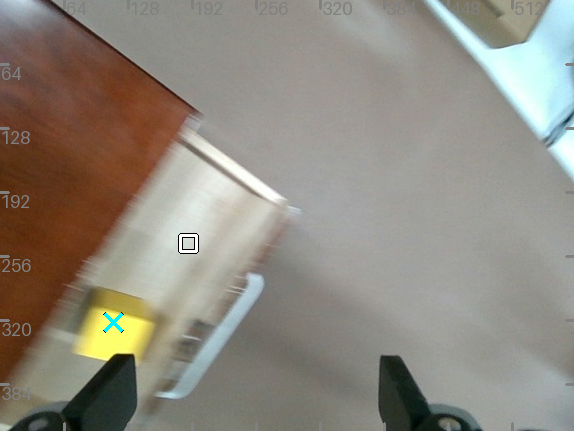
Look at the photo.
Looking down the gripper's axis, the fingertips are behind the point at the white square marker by 39.9 centimetres.
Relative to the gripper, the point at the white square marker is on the left.
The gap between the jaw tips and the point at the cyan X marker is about 28.1 centimetres.
